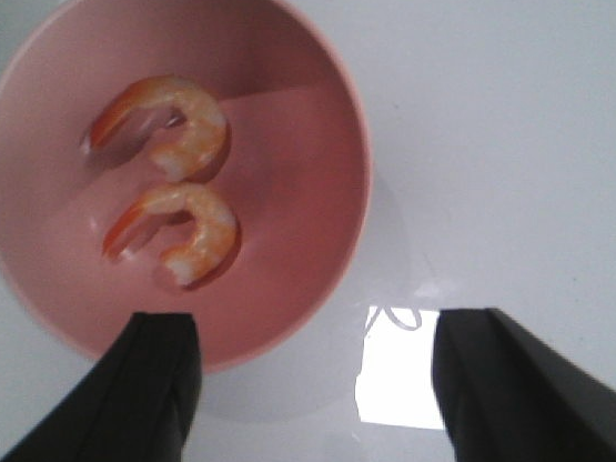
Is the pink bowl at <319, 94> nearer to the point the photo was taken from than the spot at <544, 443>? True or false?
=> false
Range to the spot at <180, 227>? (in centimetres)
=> 23.9 centimetres
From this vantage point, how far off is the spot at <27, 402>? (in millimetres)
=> 261 millimetres
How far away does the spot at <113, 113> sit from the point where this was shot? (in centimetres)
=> 23.1 centimetres
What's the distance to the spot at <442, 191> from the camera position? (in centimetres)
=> 24.8 centimetres
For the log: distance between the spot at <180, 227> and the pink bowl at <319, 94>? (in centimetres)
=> 8.5 centimetres
